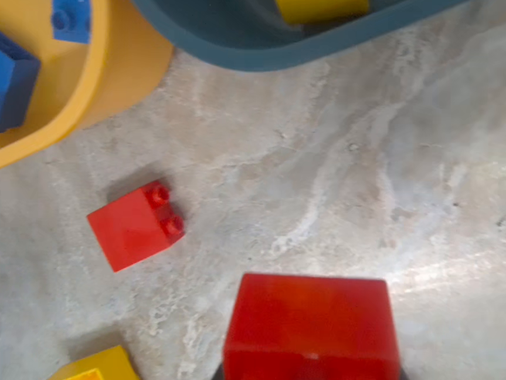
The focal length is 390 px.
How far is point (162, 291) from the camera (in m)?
0.221
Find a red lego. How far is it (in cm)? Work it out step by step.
Position in the image: (136, 226)
Edges: (100, 244), (171, 208)
Apparent size = √((171 − 100)² + (244 − 208)²) = 80 px
Physical size ≈ 4.1 cm
Depth = focal length × physical size ÷ apparent size = 390 × 4.1 ÷ 80 = 20.0 cm
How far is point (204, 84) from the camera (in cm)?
19.3
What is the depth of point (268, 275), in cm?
8.2
